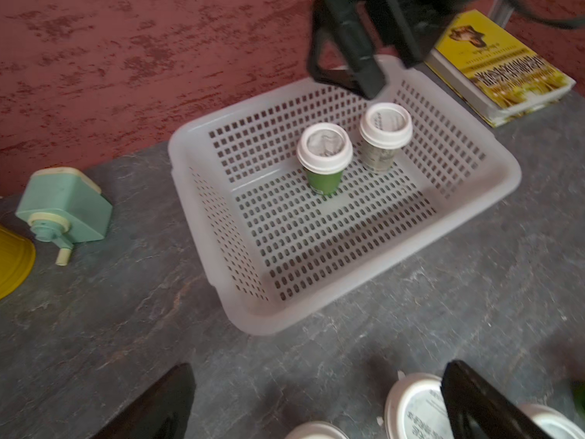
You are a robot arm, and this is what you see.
What's the sideways direction that gets the gripper clear of the white perforated basket @ [291, 246]?
right
What displacement of the white perforated basket @ [291, 246], in camera-frame left/right, up/down and forward/back, would make it coincide with the green-bodied cup @ [325, 145]? Give it in inches. Use signs: + is right and down and forward.
1.8, -5.0, -0.4
